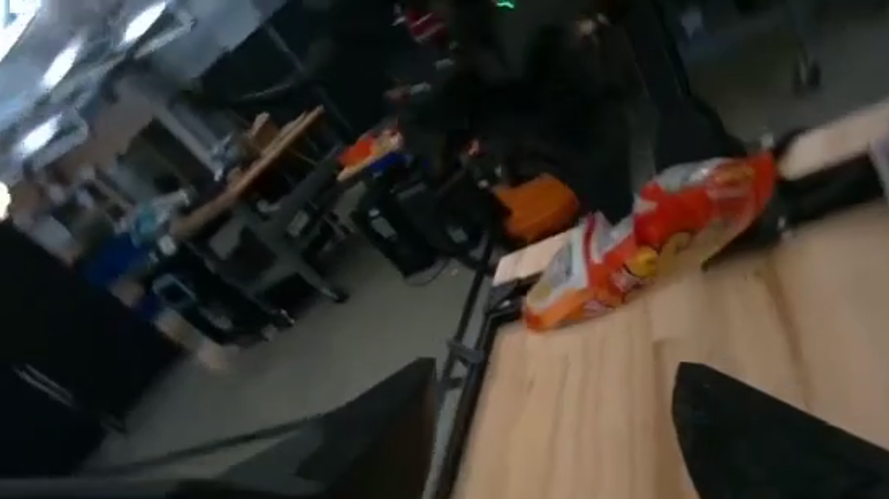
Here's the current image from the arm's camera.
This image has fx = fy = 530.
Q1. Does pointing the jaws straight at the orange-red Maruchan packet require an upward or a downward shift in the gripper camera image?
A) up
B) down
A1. A) up

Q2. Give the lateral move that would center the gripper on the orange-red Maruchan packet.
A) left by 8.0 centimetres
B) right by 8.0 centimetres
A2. B) right by 8.0 centimetres

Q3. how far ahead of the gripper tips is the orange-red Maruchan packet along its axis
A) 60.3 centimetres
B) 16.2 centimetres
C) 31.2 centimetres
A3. B) 16.2 centimetres

